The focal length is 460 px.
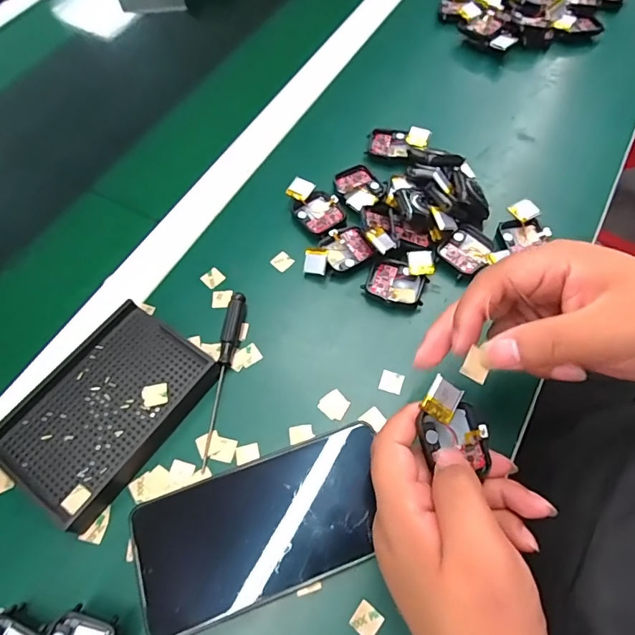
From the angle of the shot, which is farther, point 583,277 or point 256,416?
point 256,416

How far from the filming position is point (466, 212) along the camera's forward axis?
1.236ft

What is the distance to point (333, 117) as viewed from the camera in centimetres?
46.0

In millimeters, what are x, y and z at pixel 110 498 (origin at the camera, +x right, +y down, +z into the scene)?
(-136, 119, 302)

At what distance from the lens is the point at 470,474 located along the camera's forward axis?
0.23 meters

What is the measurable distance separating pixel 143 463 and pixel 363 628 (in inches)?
6.76

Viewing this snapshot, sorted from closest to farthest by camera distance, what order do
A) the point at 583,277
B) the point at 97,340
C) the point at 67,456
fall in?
1. the point at 583,277
2. the point at 67,456
3. the point at 97,340

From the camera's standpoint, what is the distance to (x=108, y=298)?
0.38 meters

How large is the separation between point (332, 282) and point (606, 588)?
255 mm

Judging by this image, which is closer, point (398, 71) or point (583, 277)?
point (583, 277)

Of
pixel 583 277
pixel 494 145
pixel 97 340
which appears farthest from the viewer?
pixel 494 145

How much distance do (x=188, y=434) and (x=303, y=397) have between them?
84mm

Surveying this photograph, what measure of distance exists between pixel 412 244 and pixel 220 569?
0.866 feet

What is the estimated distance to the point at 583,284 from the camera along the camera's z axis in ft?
0.77

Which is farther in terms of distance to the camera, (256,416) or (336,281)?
(336,281)

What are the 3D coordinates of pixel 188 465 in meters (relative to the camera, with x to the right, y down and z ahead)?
(-0.087, 0.100, 0.310)

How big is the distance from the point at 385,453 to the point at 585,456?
0.16 meters

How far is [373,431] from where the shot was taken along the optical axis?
30.7 cm

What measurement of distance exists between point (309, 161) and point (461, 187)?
5.49 inches

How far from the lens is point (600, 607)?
0.22 meters

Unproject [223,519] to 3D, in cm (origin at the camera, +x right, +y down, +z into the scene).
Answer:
(-5.7, 12.4, 28.2)

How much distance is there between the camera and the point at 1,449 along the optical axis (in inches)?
12.01

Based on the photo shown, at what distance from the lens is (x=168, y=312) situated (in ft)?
1.21
